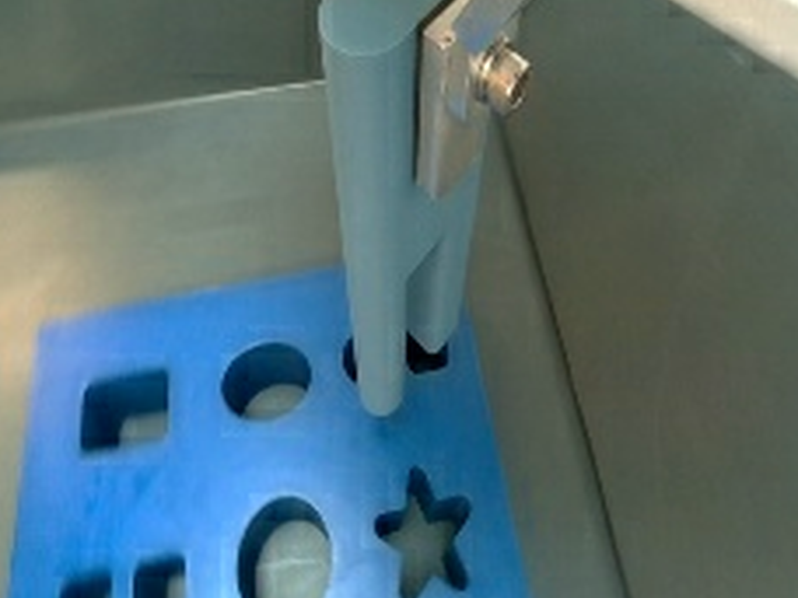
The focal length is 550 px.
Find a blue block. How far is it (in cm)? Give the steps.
Pixel: (106, 522)
Edges: (22, 479), (502, 479)
Size in the image = 502 − 22 = 480 px
True size ≈ 23.1 cm
Distance = focal length × true size ÷ size in the image = 550 × 23.1 ÷ 480 = 26.5 cm
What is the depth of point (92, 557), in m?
0.247
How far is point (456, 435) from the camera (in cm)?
27.4
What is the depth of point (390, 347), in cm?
19.9
